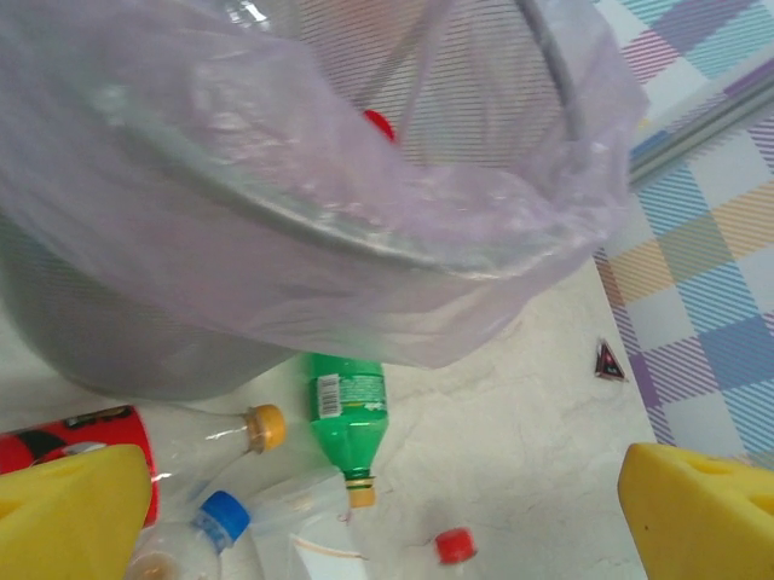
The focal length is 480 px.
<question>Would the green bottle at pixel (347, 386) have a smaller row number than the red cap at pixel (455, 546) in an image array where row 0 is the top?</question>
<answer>yes</answer>
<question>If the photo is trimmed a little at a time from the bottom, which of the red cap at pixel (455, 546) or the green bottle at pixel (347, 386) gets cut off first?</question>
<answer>the red cap</answer>
